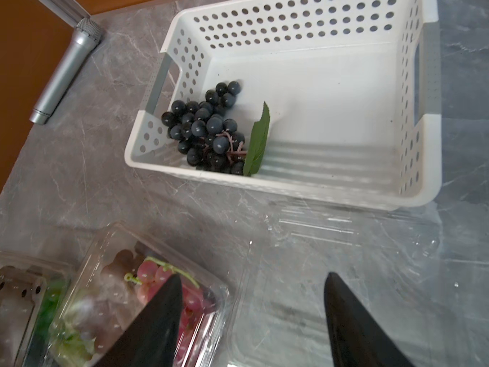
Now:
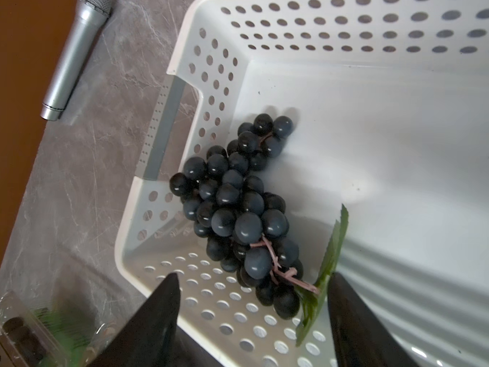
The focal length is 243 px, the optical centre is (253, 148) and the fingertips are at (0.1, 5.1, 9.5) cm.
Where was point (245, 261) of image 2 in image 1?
[213, 143]
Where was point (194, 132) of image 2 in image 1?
[176, 92]
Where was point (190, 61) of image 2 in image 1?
[174, 46]
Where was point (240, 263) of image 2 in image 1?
[207, 157]
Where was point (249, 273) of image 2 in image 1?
[215, 149]
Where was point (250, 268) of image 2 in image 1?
[216, 145]
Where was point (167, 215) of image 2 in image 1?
[158, 143]
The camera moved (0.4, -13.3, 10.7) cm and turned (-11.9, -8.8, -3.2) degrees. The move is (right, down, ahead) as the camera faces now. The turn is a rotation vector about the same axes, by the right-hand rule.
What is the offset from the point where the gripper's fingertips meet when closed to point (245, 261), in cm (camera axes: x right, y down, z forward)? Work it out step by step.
Same point in image 1: (213, 143)
Lens distortion: small
Corrected for the turn = (213, 143) rotated by (11.9, 8.8, 3.2) degrees = (252, 91)
Disparity in y = 91 − 261 = -170 px
Pixels from centre = 91 − 148 = -57 px
Depth = (focal length × move down − pixels from centre × move ahead) / disparity = (243 × (-13.3) − (-57) × 10.7) / (-170) = (-3231.9 − (-609.9)) / (-170) = -2622 / (-170) = 15.4 cm
Right of the camera ≈ -0.5 cm
Down from the camera ≈ 6.7 cm
From the fingertips = (right, down, depth) − fingertips = (-0.5, 6.7, 15.4) − (0.1, 5.1, 9.5) = (-0.6, 1.6, 5.9) cm
Would closing now pinch that exact spot? no
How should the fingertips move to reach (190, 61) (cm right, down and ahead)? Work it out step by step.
Same point in image 1: (174, 46)
Lens distortion: small, but non-square pixels can throw off triangulation
Estimated depth ≈ 20.3 cm
Right of the camera ≈ -5.2 cm
Down from the camera ≈ -6.7 cm
From the fingertips = (right, down, depth) − fingertips = (-5.2, -6.7, 20.3) − (0.1, 5.1, 9.5) = (-5.3, -11.8, 10.8) cm
Would closing now pinch that exact spot? no
